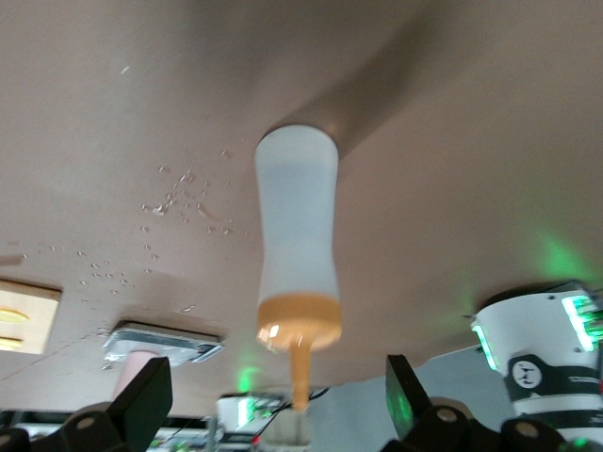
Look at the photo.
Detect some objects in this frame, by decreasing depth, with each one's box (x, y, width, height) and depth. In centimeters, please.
1. yellow round object: [0, 308, 30, 16]; 55.9 cm
2. light wooden board: [0, 281, 61, 73]; 53.7 cm
3. white squeeze bottle: [255, 125, 87, 287]; 21.3 cm

